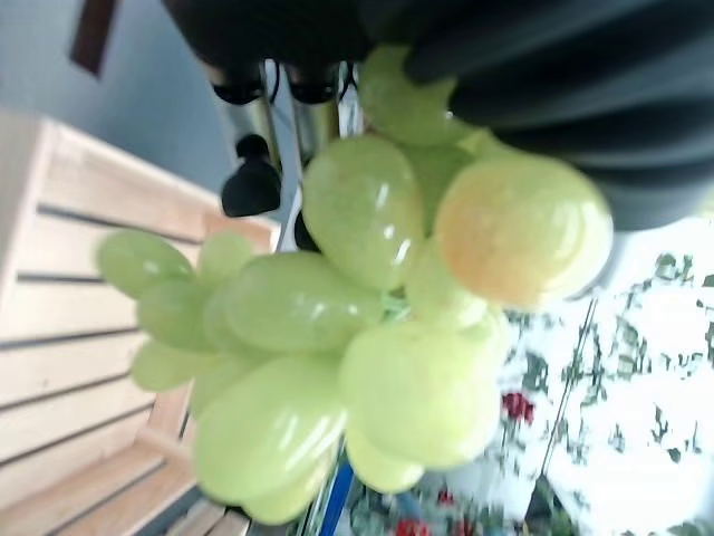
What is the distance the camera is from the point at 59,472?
1.376 ft

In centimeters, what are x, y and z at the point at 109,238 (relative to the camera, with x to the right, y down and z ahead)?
(-8.1, -1.6, 11.2)

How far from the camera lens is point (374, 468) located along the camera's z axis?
0.090m

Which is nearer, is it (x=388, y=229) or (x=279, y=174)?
(x=388, y=229)

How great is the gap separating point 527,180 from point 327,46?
5.2cm

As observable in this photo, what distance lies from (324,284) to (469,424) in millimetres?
40

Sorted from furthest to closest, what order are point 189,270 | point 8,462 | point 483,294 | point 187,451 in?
1. point 187,451
2. point 8,462
3. point 189,270
4. point 483,294

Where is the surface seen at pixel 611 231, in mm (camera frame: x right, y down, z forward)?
(43, -10, 61)

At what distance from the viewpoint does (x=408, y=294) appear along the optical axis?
0.254 ft

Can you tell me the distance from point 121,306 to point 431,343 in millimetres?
485

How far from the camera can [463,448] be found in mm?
63

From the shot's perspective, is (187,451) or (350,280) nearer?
(350,280)

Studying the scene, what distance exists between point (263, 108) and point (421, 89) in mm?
78

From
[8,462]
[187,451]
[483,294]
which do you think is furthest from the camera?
[187,451]

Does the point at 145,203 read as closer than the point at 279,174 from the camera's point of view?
No

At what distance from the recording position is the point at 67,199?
13.21 inches

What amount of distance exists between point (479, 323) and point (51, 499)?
0.560m

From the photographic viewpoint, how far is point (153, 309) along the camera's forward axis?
100 millimetres

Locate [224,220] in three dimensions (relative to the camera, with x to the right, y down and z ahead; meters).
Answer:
(-0.195, -0.094, 0.487)

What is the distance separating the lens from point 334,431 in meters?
0.074

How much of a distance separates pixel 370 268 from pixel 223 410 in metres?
0.042

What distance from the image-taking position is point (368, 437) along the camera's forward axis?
0.069m

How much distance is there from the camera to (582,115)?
52mm
